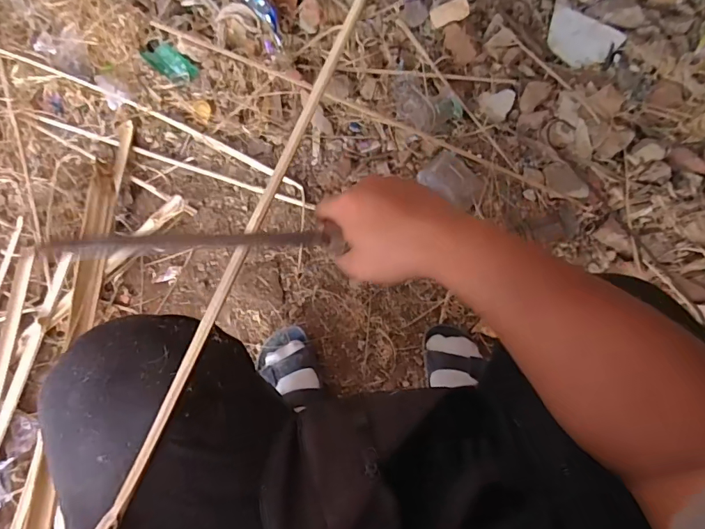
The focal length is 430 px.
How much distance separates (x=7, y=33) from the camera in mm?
946

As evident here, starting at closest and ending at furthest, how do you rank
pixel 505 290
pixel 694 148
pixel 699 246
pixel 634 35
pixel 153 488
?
1. pixel 505 290
2. pixel 153 488
3. pixel 699 246
4. pixel 694 148
5. pixel 634 35

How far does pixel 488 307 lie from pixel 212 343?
0.248 m

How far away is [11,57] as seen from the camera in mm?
931

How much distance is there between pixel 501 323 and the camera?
308mm

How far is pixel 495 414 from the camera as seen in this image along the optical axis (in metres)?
0.363

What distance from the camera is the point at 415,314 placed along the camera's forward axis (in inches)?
31.68

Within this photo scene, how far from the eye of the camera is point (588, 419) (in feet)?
0.955

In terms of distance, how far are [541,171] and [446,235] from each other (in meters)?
0.659

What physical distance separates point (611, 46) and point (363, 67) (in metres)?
0.557

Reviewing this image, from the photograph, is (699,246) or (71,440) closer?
(71,440)

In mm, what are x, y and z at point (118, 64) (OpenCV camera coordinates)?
(-484, -414, 919)

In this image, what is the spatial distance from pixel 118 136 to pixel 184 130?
5.49 inches

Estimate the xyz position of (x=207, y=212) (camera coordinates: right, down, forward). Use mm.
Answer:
(-290, -105, 882)

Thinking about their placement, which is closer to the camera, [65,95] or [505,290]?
[505,290]

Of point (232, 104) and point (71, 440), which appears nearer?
point (71, 440)

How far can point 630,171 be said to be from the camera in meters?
0.824

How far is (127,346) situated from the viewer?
1.202ft

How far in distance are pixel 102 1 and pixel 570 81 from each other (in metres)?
1.012

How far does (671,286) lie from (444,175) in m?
0.444

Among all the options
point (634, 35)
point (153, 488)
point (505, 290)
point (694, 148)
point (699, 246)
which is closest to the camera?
point (505, 290)

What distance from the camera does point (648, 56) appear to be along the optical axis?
0.921 metres

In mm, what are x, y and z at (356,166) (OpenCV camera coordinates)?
(9, -198, 883)
